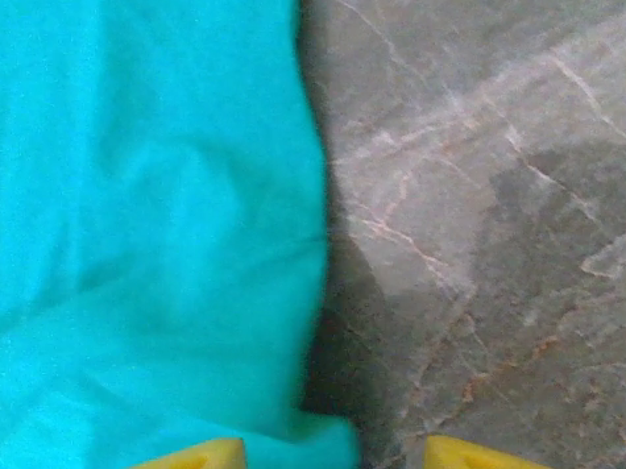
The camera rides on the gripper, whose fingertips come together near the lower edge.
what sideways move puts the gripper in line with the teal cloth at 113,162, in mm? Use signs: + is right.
-60

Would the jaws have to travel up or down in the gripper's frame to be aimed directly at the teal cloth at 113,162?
up

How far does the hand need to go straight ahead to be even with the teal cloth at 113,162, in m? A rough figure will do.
0.07

